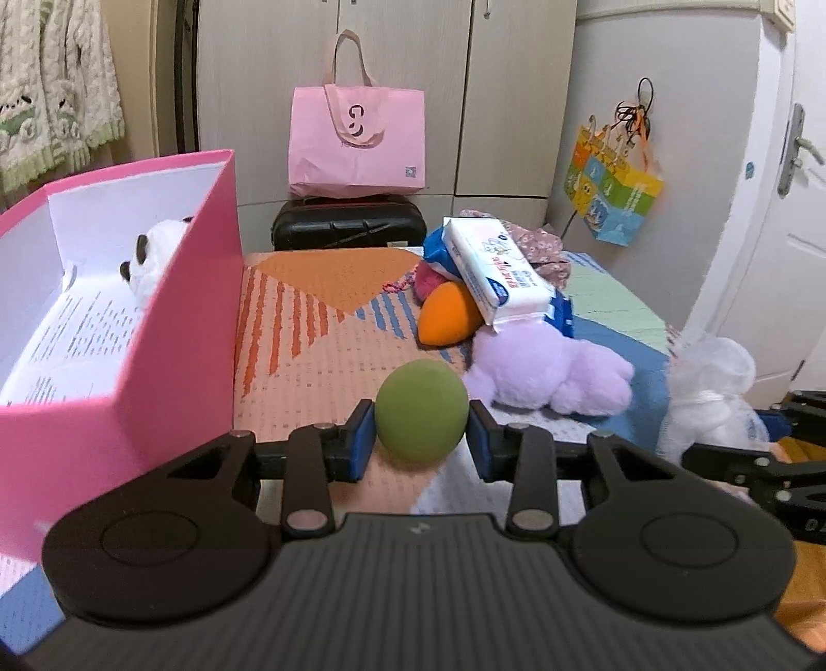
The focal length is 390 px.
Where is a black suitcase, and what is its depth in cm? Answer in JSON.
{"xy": [377, 220], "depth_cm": 81.9}
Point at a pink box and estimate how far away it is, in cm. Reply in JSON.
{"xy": [144, 381], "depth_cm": 7.6}
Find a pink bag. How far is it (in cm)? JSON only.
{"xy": [356, 141], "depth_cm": 78.8}
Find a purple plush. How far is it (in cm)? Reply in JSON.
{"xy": [529, 364], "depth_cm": 19.9}
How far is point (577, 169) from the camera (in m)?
0.87
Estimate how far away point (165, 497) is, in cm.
5.7
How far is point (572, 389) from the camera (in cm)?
19.4
